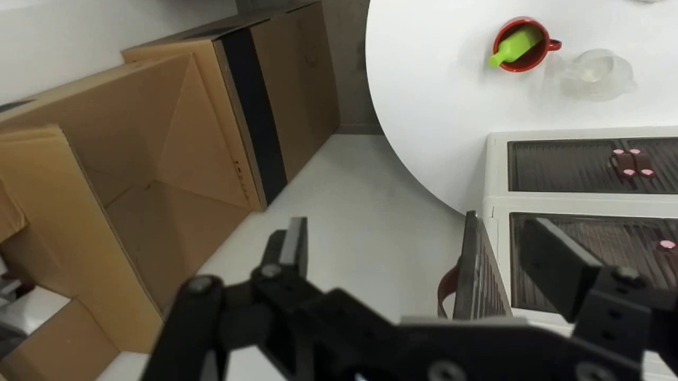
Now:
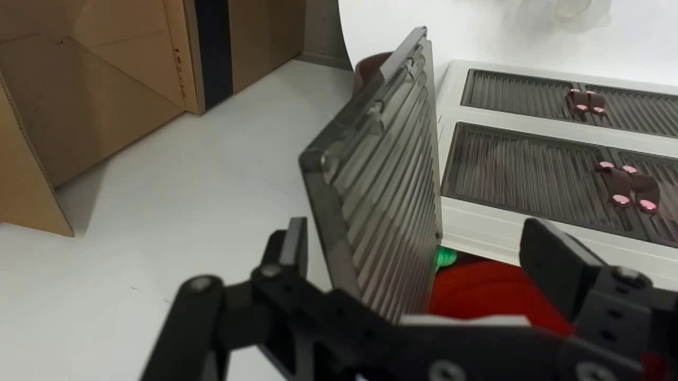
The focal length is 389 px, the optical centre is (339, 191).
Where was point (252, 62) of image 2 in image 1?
[299, 150]
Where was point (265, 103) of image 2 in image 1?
[317, 187]
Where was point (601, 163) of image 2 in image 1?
[662, 242]
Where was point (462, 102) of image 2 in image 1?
[509, 187]
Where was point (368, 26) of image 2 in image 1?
[403, 117]
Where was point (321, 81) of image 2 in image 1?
[363, 151]
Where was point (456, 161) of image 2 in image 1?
[519, 261]
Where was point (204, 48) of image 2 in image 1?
[258, 153]
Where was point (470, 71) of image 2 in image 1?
[509, 144]
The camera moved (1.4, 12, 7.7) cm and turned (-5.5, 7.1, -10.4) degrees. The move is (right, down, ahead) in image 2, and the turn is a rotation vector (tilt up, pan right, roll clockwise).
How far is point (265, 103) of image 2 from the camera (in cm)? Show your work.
Same point in image 1: (317, 187)
Lens distortion: small
Without the rotation = (317, 187) rotated by (5.5, -7.1, 10.4) degrees = (273, 141)
Parallax in y = 141 - 103 = 38 px
Pixels from centre = 141 - 191 = -50 px
Depth = (focal length * move down - pixels from centre * move ahead) / parallax = (389 * 12 - (-50) * 7.7) / 38 = (4668 - (-385)) / 38 = 5053 / 38 = 133.0 cm
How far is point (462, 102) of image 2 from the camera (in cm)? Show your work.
Same point in image 1: (509, 187)
Lens distortion: small
Without the rotation = (509, 187) rotated by (5.5, -7.1, 10.4) degrees = (456, 176)
Parallax in y = 176 - 102 = 74 px
Pixels from centre = 176 - 191 = -15 px
Depth = (focal length * move down - pixels from centre * move ahead) / parallax = (389 * 12 - (-15) * 7.7) / 74 = (4668 - (-115.5)) / 74 = 4783.5 / 74 = 64.6 cm
